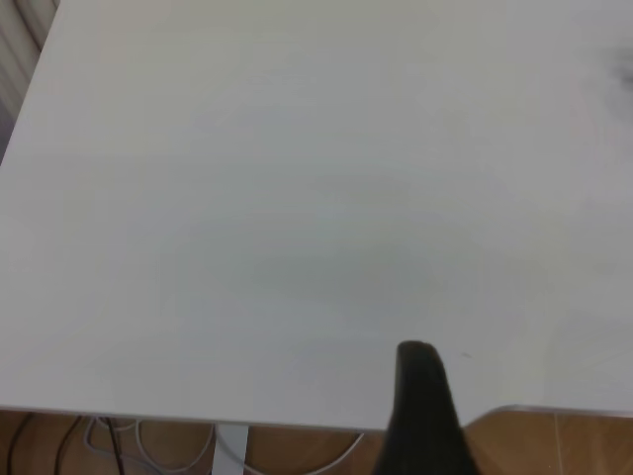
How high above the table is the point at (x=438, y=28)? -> 0.000m.
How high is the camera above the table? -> 0.463m.
